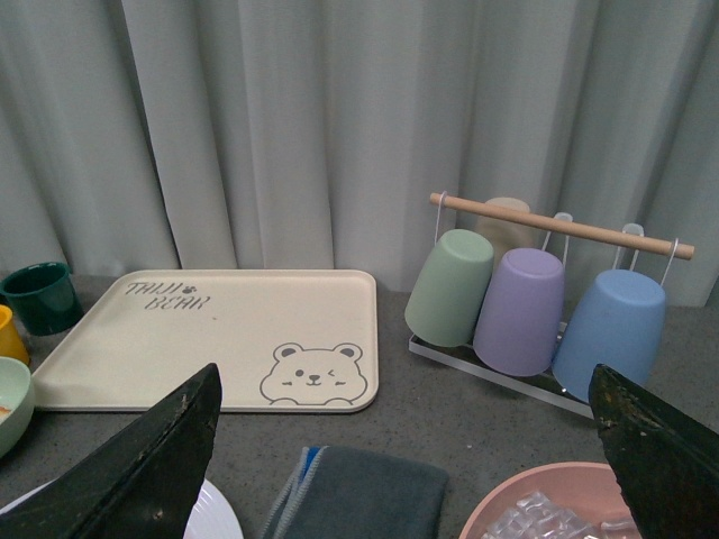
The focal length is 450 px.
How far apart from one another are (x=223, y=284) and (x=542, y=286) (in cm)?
45.4

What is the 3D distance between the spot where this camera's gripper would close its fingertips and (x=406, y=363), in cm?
43.5

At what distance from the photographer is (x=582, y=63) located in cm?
52.3

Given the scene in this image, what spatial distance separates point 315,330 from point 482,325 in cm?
22.3

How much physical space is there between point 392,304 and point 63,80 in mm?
495

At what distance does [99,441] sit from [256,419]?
15.0 cm

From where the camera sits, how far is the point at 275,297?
0.635 metres

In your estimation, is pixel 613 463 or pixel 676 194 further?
pixel 676 194

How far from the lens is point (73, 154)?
0.584 m

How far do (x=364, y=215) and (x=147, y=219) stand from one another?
0.305 m

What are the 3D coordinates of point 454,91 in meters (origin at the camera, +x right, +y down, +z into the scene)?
(0.112, -0.219, 0.531)

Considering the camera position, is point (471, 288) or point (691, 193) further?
point (691, 193)

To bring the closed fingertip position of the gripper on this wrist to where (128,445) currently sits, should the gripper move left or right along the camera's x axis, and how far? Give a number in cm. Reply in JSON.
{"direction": "left", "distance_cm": 4.6}

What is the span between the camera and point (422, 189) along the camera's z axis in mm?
580

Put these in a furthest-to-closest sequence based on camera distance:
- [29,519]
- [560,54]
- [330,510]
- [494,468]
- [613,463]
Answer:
[560,54]
[494,468]
[330,510]
[613,463]
[29,519]

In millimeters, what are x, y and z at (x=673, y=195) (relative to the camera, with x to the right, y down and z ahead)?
(420, -106, 593)

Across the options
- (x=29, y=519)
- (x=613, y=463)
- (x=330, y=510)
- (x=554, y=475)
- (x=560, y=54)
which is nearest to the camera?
(x=29, y=519)

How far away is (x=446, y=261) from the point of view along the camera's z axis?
1.413ft

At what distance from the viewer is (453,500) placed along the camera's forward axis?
374 millimetres

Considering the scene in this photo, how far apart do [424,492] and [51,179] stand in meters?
0.639

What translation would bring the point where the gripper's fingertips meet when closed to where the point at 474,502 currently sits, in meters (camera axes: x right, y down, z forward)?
(0.089, 0.169, 0.273)

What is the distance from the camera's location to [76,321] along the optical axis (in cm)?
59.6

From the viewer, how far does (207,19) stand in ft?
1.667

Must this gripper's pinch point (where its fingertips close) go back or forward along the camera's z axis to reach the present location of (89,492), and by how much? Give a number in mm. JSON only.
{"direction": "back", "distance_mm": 37}

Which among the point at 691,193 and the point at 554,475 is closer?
the point at 554,475

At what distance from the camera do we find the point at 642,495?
0.275 feet

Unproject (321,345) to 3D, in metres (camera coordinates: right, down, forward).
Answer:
(-0.046, 0.086, 0.547)
